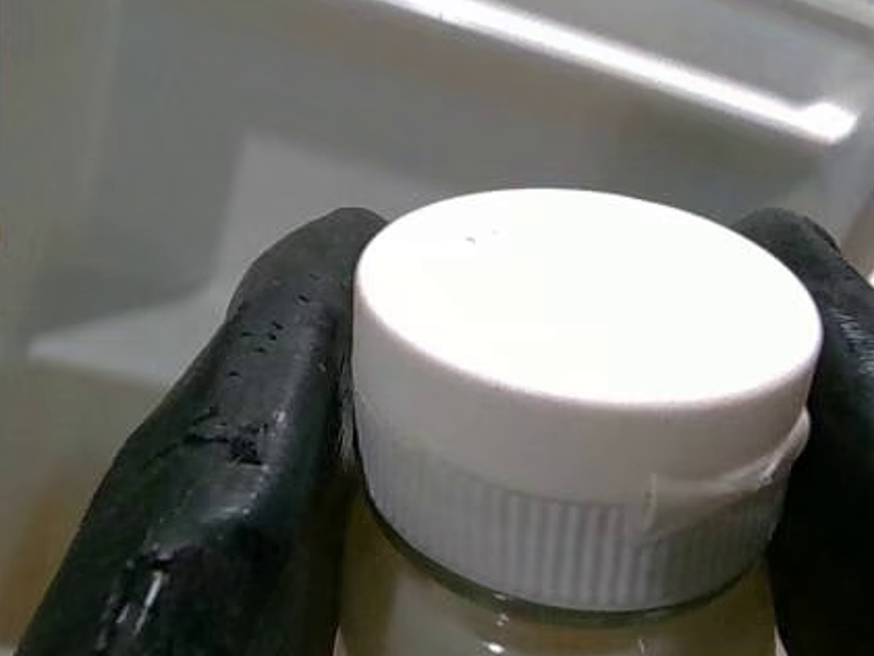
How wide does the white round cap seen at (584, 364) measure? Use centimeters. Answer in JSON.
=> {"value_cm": 3.4}
